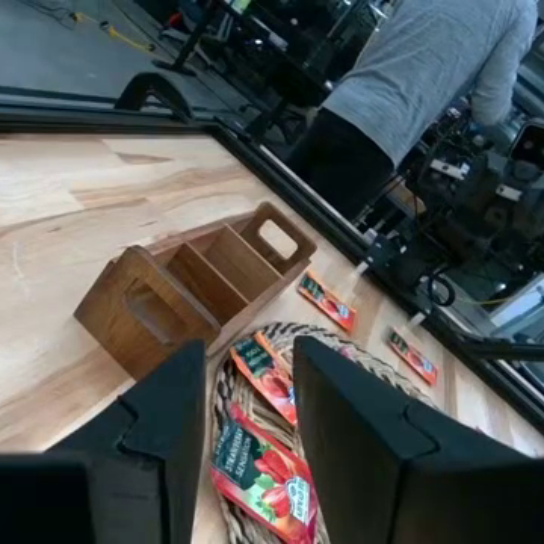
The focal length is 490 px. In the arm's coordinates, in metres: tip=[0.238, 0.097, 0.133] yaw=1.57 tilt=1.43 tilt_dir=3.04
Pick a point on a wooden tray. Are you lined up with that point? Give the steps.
Wooden tray: at (163, 307)
Going straight down, the gripper lands: below the image
Error right in the image ~ 0.018 m
Error up in the image ~ 0.149 m
Image right, in the arm's axes = (cos(yaw), sin(yaw)) = (cos(1.57), sin(1.57)) = (0.001, 1.000)
Image up, in the arm's axes = (-sin(yaw), cos(yaw)) = (-1.000, 0.001)
Move = error right * image right + error up * image up = 0.018 * (0.001, 1.000) + 0.149 * (-1.000, 0.001) = (-0.149, 0.018) m
New position = tip + move = (0.238, 0.097) + (-0.149, 0.018) = (0.089, 0.115) m
Length of the move = sqrt((-0.149)**2 + 0.018**2) = 0.150 m
Lined up (within 0.02 m)? 0.150 >= 0.02, so no
